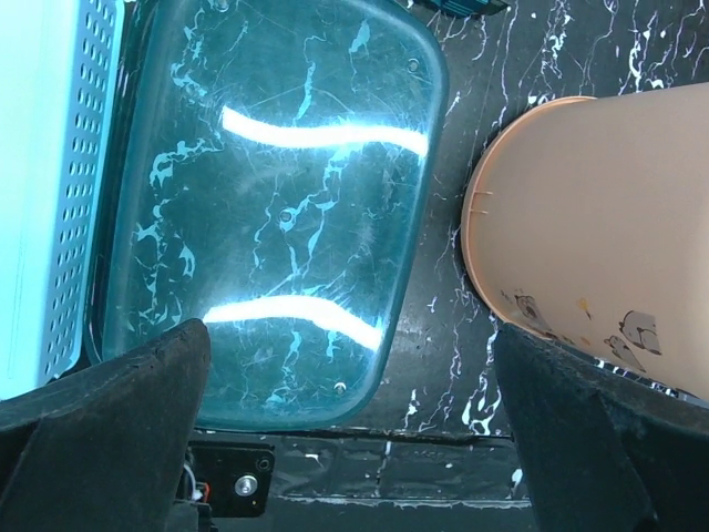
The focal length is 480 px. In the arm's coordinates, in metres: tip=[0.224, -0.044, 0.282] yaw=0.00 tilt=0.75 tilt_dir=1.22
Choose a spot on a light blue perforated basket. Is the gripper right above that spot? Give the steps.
Light blue perforated basket: at (6, 61)
Where the gripper would land: (256, 237)
Error right in the image ≈ -0.142 m
Error up in the image ≈ 0.111 m
Image right, in the arm's axes = (cos(yaw), sin(yaw)) = (cos(0.00), sin(0.00)) = (1.000, 0.000)
Image up, in the arm's axes = (-sin(yaw), cos(yaw)) = (0.000, 1.000)
Move = error right * image right + error up * image up = -0.142 * (1.000, 0.000) + 0.111 * (0.000, 1.000) = (-0.142, 0.111) m
Target = tip + move = (0.224, -0.044) + (-0.142, 0.111) = (0.082, 0.067) m
Length of the move = sqrt((-0.142)^2 + 0.111^2) = 0.180 m
Lined up (within 0.02 m)? 0.180 >= 0.02, so no
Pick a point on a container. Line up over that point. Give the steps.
Container: at (648, 246)
Where the gripper would land: (256, 237)
Error right in the image ≈ 0.200 m
Error up in the image ≈ 0.009 m
Image right, in the arm's axes = (cos(yaw), sin(yaw)) = (cos(0.00), sin(0.00)) = (1.000, 0.000)
Image up, in the arm's axes = (-sin(yaw), cos(yaw)) = (0.000, 1.000)
Move = error right * image right + error up * image up = 0.200 * (1.000, 0.000) + 0.009 * (0.000, 1.000) = (0.200, 0.009) m
Target = tip + move = (0.224, -0.044) + (0.200, 0.009) = (0.424, -0.035) m
Length of the move = sqrt(0.200^2 + 0.009^2) = 0.200 m
Lined up already (within 0.02 m)? 0.200 >= 0.02, so no
